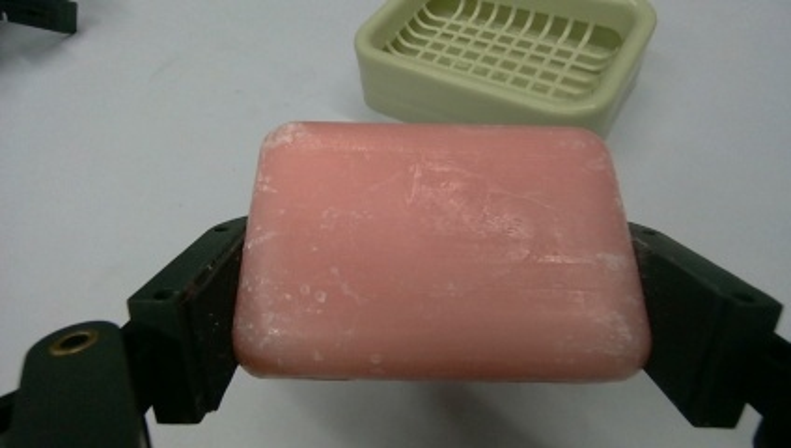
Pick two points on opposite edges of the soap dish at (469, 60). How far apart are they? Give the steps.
True size ≈ 11.8 cm
Edges: (360, 67), (638, 67)
Size in the image = 638 - 360 = 278 px
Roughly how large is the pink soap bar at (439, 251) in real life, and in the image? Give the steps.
True size ≈ 7.2 cm
Edges: (246, 249), (634, 254)
Size in the image = √((634 - 246)² + (254 - 249)²) = 388 px
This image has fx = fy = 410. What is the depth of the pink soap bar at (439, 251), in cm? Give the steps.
Distance from the camera = focal length · true size / size in the image = 410 · 7.2 / 388 = 7.6 cm
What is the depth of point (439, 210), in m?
0.08
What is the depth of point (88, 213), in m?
0.21
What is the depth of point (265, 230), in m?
0.08
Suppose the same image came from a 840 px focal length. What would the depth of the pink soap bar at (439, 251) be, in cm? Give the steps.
Distance from the camera = focal length · true size / size in the image = 840 · 7.2 / 388 = 15.6 cm
